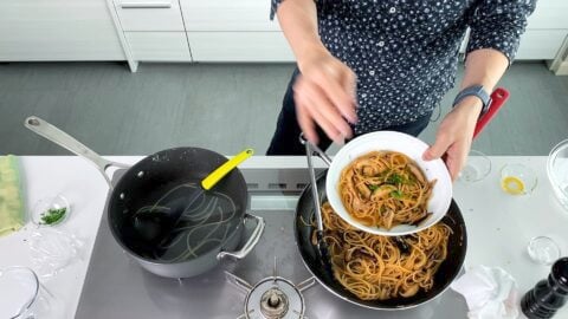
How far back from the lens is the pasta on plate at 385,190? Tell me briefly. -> It's 1143mm away.
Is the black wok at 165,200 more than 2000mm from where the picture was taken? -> no
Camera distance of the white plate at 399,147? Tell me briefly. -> Somewhere near 1159mm.
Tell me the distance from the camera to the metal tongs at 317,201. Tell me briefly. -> 1139mm.
